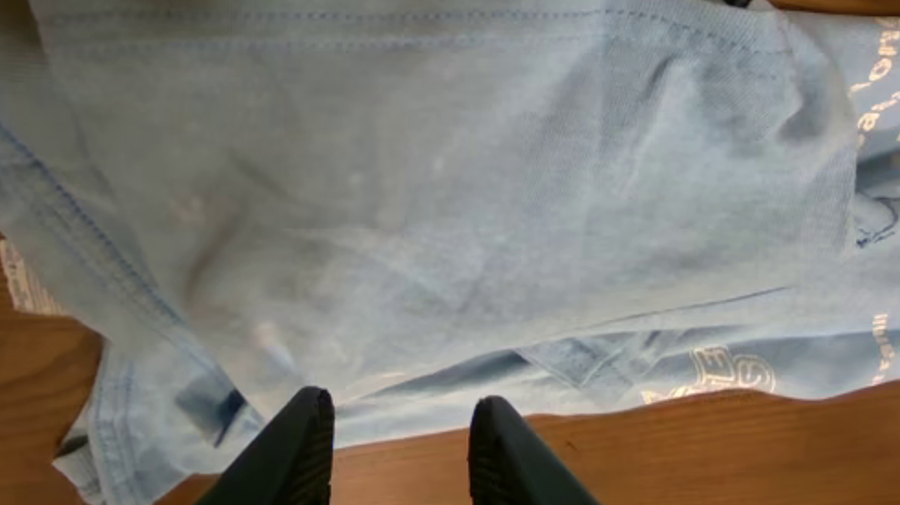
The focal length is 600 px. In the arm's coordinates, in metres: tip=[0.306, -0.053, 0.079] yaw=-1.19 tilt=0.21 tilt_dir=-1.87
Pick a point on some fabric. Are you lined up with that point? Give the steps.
Fabric: pixel (430, 178)
Where the gripper would land: (358, 183)
Gap right in the picture ≈ 0.018 m
Gap up in the picture ≈ 0.000 m
Picture right, in the arm's axes = (cos(yaw), sin(yaw)) = (cos(-1.19), sin(-1.19)) = (0.372, -0.928)
Picture up, in the arm's axes = (-sin(yaw), cos(yaw)) = (0.928, 0.372)
Move = gap right * picture right + gap up * picture up = 0.018 * (0.372, -0.928) + 0.000 * (0.928, 0.372) = (0.007, -0.017) m
Target = tip + move = (0.306, -0.053) + (0.007, -0.017) = (0.313, -0.070) m
Length of the move = sqrt(0.007^2 + (-0.017)^2) = 0.018 m
Lined up (within 0.02 m)? 0.018 < 0.02, so yes
